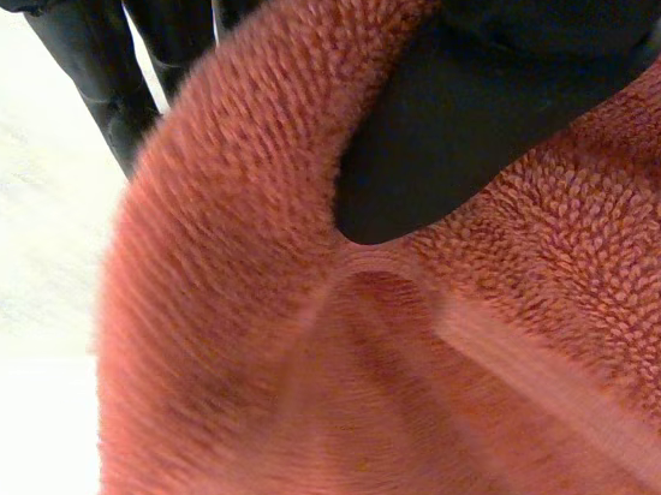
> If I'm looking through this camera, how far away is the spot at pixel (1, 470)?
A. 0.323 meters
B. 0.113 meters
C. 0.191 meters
A. 0.323 meters
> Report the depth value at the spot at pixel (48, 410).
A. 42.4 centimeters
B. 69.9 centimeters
A. 42.4 centimeters
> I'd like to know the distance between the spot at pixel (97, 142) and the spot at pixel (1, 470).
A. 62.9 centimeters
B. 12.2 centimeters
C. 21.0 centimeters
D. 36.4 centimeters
D. 36.4 centimeters
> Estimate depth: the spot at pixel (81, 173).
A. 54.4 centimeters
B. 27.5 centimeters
A. 54.4 centimeters
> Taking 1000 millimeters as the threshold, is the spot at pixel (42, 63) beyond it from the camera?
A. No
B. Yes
A. No
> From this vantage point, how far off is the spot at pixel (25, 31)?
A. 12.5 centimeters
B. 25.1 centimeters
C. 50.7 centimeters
C. 50.7 centimeters
